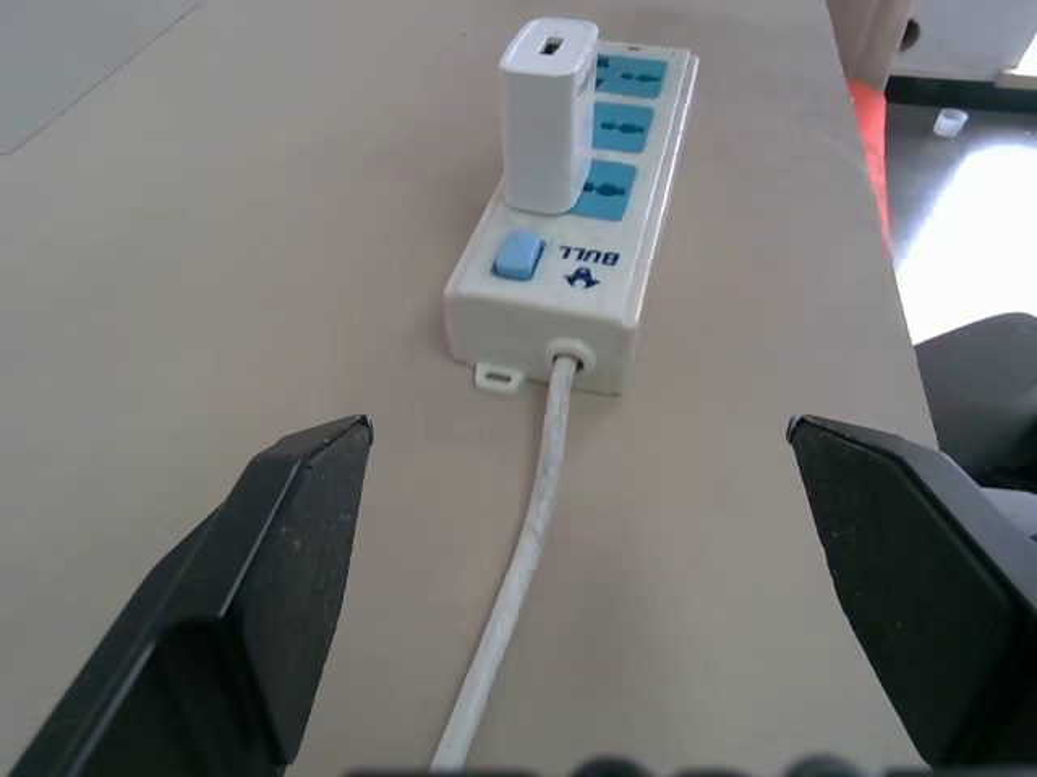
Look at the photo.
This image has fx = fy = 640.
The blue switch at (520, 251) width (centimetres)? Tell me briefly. About 1.2 centimetres, judging by the image.
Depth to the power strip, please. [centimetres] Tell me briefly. 18.2 centimetres, roughly.
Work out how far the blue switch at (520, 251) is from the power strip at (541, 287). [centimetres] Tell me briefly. Just about 1.3 centimetres.
